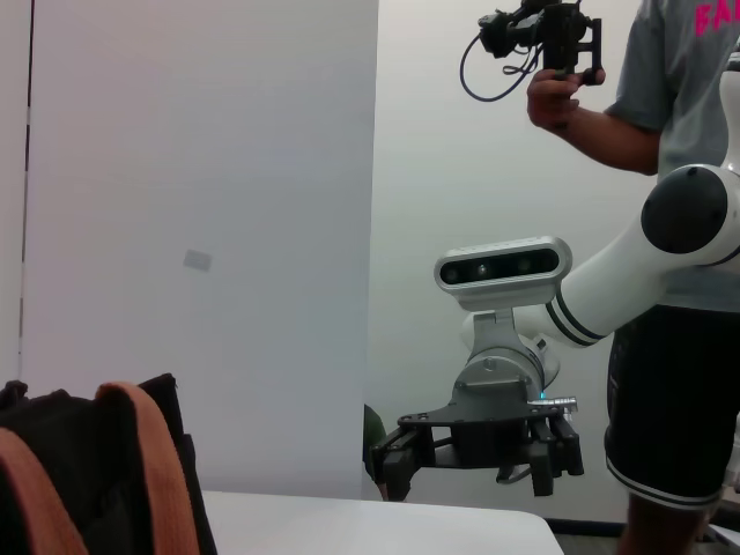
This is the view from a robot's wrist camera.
the person seen at column 671, row 399 to point column 439, row 302 straight line (m)	0.806
camera-to-point column 264, row 219 distance (m)	0.849
point column 356, row 516 to point column 242, row 480 dist (m)	0.159
point column 439, row 302 z distance from camera (m)	1.933
the person seen at column 671, row 399 distance from viewpoint (m)	1.202
further back: point column 502, row 164 or point column 356, row 516	point column 502, row 164
d(point column 264, row 219, point column 502, row 164) (m)	1.200
